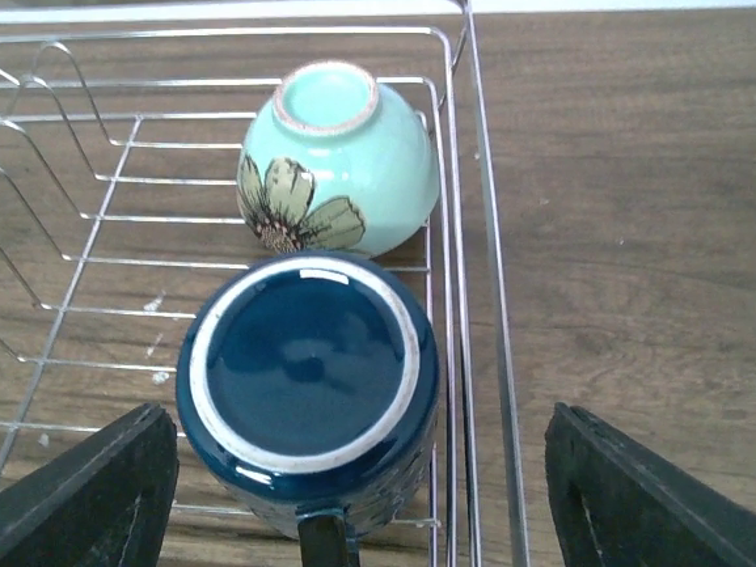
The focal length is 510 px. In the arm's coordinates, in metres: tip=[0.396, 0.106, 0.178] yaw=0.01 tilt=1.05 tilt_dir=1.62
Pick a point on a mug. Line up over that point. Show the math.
Mug: at (309, 360)
Going straight down, the gripper lands at: (374, 496)
Gap right in the image ≈ -0.019 m
Gap up in the image ≈ 0.036 m
Image right, in the arm's axes = (cos(yaw), sin(yaw)) = (cos(0.01), sin(0.01)) = (1.000, 0.010)
Image up, in the arm's axes = (-sin(yaw), cos(yaw)) = (-0.010, 1.000)
Move = gap right * image right + gap up * image up = -0.019 * (1.000, 0.010) + 0.036 * (-0.010, 1.000) = (-0.019, 0.036) m
New position = tip + move = (0.396, 0.106) + (-0.019, 0.036) = (0.377, 0.142) m
Distance to move = sqrt((-0.019)^2 + 0.036^2) = 0.041 m
Lined up before the move (within 0.02 m)? 0.041 >= 0.02, so no
